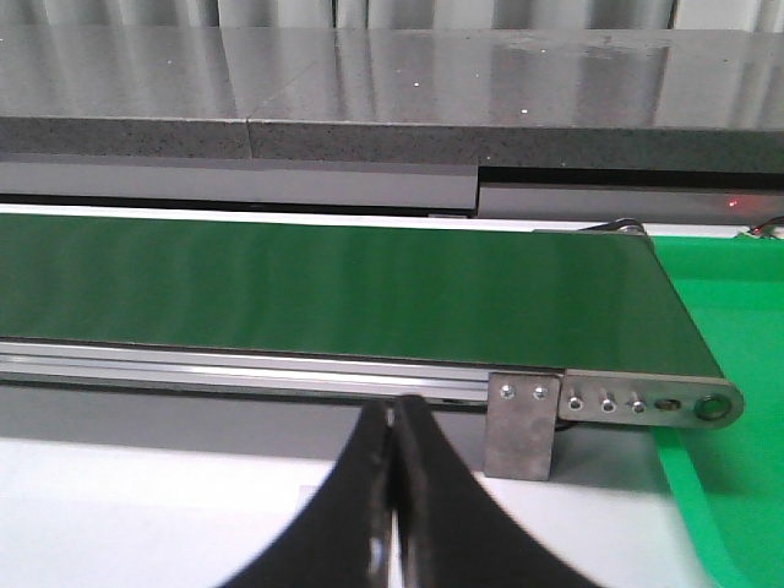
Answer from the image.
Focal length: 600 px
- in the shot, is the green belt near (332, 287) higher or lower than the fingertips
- The green belt near (332, 287) is higher in the shot.
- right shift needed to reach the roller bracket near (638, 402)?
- Yes
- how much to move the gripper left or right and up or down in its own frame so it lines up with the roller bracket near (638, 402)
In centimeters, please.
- Shift 11.3 centimeters right and 8.0 centimeters down.
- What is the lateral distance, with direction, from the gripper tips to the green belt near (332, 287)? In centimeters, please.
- Close to 3.5 centimeters left.
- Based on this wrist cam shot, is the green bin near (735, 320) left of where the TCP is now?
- No
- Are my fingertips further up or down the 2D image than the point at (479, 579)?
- The fingertips are further up in the 2D image.
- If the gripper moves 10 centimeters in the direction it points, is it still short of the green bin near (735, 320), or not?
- Yes
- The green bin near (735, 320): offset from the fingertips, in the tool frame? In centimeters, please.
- Go 24.8 centimeters right, 10.8 centimeters down and 29.6 centimeters forward.
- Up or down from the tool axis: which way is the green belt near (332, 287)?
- Move the gripper down.
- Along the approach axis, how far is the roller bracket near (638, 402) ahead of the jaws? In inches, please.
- Around 5.6 inches to go.
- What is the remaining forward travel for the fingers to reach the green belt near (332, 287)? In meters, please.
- 0.234 meters in the pointing direction.
